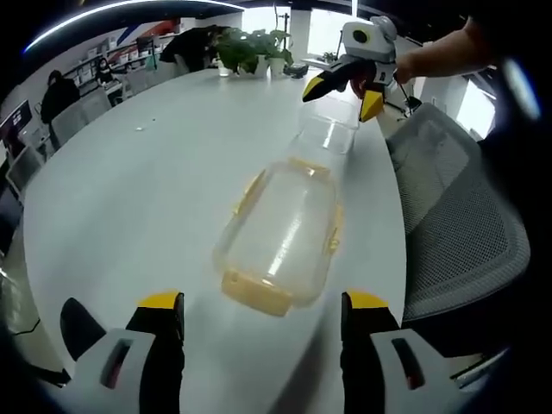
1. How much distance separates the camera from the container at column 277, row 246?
The camera is 185 mm from the container at column 277, row 246.
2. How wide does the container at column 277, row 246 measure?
That'd be about 116 mm.
